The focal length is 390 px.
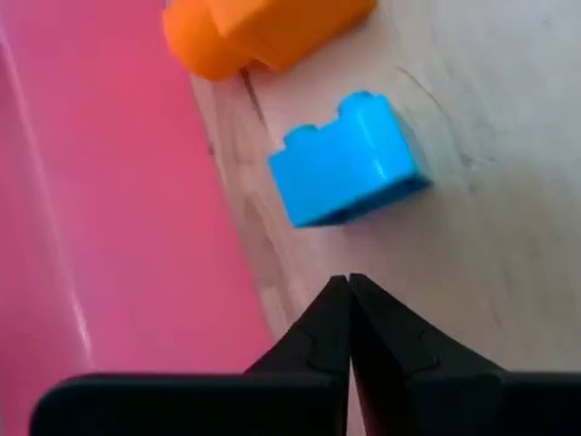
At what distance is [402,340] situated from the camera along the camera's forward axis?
0.220ft

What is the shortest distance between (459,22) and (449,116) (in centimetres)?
2.6

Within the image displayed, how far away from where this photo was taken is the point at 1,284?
0.658ft

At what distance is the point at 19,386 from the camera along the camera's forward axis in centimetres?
19.7

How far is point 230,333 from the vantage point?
0.379 feet

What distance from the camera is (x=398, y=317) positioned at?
7.6cm

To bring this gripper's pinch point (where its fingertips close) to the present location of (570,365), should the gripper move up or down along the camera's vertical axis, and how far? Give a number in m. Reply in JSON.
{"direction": "down", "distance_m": 0.018}

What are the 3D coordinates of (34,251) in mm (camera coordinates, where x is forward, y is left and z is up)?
(189, 120, -16)

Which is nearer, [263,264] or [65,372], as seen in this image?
[263,264]

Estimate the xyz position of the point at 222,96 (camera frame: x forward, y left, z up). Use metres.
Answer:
(0.140, 0.024, 0.043)

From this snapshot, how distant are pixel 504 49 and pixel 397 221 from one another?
54 millimetres

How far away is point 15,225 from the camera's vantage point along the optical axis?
0.638 ft

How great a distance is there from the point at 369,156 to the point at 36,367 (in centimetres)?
19.3

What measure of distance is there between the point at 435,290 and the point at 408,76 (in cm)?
6.2

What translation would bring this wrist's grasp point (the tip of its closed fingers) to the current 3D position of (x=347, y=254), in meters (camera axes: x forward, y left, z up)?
(0.012, -0.001, 0.009)

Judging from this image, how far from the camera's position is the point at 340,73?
120 millimetres

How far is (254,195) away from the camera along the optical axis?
0.135m

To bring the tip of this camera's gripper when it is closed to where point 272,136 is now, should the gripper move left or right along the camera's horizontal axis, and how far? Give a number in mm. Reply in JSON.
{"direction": "left", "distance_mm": 22}

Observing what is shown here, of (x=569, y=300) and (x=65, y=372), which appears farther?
(x=65, y=372)

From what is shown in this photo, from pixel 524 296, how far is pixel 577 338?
16 millimetres

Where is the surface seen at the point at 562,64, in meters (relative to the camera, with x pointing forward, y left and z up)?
(0.094, -0.068, 0.039)

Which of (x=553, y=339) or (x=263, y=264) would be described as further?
(x=263, y=264)

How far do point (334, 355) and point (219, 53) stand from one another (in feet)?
0.301

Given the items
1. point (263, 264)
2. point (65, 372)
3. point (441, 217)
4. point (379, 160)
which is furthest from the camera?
point (65, 372)

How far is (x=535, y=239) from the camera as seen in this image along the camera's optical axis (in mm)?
98

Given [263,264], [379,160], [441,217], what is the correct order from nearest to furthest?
[379,160] < [441,217] < [263,264]

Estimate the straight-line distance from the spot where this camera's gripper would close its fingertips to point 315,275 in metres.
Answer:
0.020
